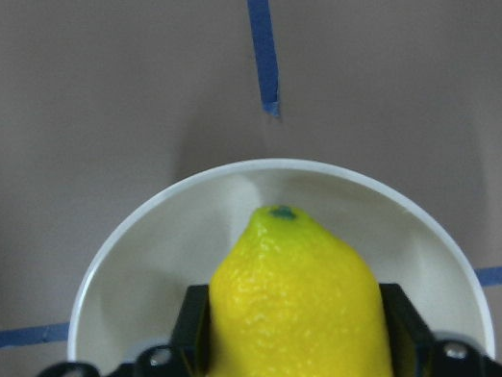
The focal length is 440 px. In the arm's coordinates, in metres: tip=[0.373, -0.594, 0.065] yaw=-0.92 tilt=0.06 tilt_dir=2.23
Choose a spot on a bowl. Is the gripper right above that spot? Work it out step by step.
Bowl: at (168, 247)
Going straight down, the gripper lands at: (293, 310)
Offset right in the image ≈ -0.053 m
Offset up in the image ≈ 0.013 m
Image right, in the arm's axes = (cos(yaw), sin(yaw)) = (cos(-0.92), sin(-0.92)) = (0.606, -0.796)
Image up, in the arm's axes = (-sin(yaw), cos(yaw)) = (0.796, 0.606)
Move = offset right × image right + offset up × image up = -0.053 × (0.606, -0.796) + 0.013 × (0.796, 0.606) = (-0.022, 0.050) m
Target = tip + move = (0.373, -0.594) + (-0.022, 0.050) = (0.351, -0.544) m
Length of the move = √((-0.022)² + 0.050²) = 0.055 m
Lined up (within 0.02 m)? 0.055 ≥ 0.02, so no
